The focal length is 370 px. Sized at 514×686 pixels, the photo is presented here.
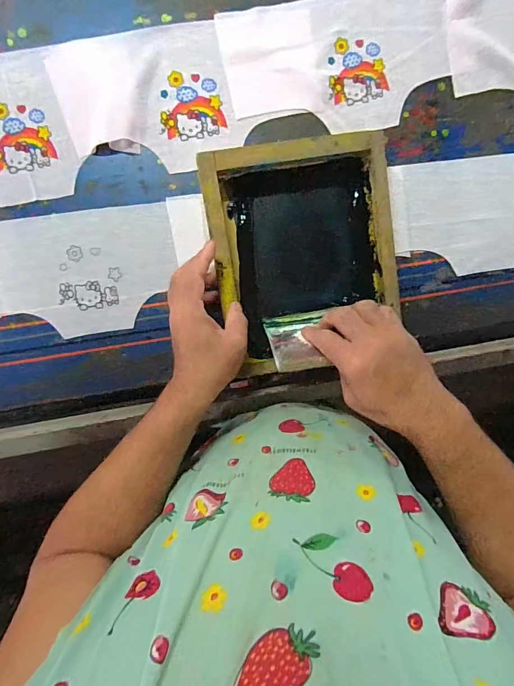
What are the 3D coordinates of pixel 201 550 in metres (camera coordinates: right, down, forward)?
(-0.044, 0.164, 0.289)

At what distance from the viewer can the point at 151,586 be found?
0.279 metres

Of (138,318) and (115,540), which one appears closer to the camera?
(115,540)

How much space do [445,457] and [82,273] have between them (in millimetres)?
466

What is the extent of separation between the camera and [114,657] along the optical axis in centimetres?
22.9

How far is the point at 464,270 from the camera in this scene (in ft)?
1.676

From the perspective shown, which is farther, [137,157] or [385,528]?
[137,157]

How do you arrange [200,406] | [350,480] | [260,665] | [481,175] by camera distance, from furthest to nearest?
[481,175] > [200,406] > [350,480] > [260,665]

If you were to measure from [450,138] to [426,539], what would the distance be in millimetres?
490

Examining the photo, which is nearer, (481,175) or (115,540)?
(115,540)

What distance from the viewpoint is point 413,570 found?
0.922 feet

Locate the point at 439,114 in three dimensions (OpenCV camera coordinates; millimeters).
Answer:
(240, -301, 483)

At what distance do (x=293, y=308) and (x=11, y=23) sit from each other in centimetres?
47.3

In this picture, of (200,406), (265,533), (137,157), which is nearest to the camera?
(265,533)

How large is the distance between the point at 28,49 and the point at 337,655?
650 millimetres

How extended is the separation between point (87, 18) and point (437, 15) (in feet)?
1.410

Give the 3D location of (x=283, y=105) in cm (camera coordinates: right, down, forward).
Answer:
(3.3, -29.8, 45.9)

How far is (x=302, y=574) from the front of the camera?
27.5 centimetres

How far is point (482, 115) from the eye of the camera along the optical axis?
0.488m

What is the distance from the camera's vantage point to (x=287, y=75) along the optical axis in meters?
0.455

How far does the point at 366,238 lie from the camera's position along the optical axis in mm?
482

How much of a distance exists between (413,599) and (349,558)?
5.0cm

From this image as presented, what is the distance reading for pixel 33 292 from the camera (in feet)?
1.501
